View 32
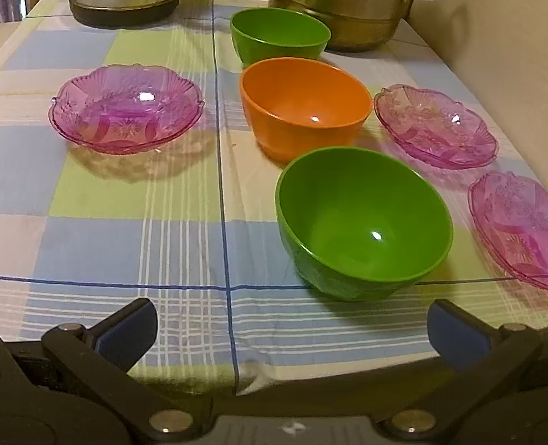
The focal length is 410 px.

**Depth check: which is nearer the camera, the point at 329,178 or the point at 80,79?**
The point at 329,178

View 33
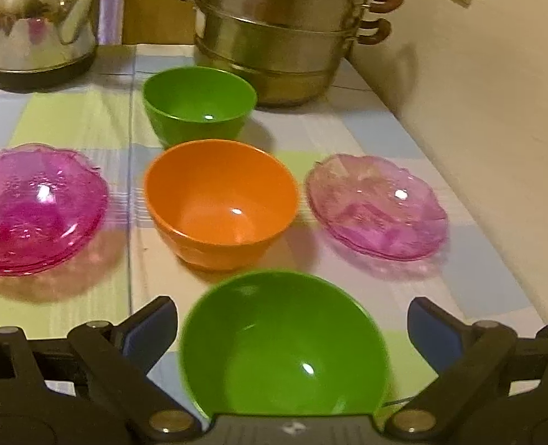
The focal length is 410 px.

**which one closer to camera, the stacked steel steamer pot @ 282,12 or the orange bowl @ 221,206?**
The orange bowl

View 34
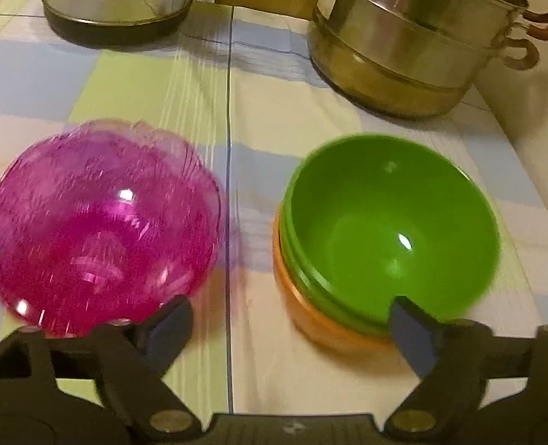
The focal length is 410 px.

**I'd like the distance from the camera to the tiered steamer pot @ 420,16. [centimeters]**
~41.0 cm

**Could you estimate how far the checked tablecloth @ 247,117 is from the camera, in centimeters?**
~46.4 cm

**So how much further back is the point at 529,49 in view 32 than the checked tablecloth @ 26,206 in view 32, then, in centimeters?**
~16.6 cm

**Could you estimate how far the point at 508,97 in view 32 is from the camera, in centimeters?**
~59.6 cm

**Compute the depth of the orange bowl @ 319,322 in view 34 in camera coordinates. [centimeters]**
~25.3 cm

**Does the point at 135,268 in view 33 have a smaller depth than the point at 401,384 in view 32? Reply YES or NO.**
NO

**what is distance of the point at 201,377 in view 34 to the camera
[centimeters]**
~28.1 cm

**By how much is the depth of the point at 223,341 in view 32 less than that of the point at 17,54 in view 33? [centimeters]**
20.0 cm

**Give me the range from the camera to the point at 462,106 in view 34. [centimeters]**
~62.5 cm

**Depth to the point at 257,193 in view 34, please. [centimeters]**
~39.9 cm

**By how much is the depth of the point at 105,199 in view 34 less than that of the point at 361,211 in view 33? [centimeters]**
19.3 cm

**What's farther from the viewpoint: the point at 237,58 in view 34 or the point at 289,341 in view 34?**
The point at 237,58 in view 34

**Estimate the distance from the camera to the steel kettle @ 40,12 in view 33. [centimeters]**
~49.0 cm

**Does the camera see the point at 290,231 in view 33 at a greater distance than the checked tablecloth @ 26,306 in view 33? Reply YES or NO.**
YES

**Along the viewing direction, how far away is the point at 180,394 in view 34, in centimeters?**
~27.0 cm

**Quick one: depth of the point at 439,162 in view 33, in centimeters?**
~63.6 cm

